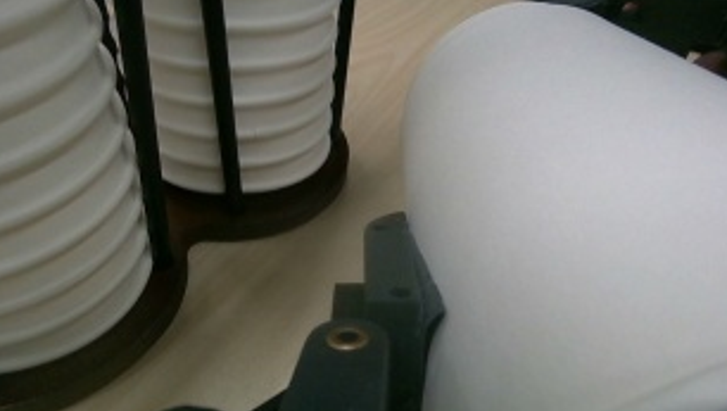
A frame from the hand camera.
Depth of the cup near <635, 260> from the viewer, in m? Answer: 0.060
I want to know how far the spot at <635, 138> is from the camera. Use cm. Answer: 7.2
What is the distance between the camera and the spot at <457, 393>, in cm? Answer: 7.1
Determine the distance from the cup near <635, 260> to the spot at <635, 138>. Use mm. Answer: 20
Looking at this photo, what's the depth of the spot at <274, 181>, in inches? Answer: 8.3
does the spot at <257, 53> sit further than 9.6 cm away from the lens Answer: Yep.
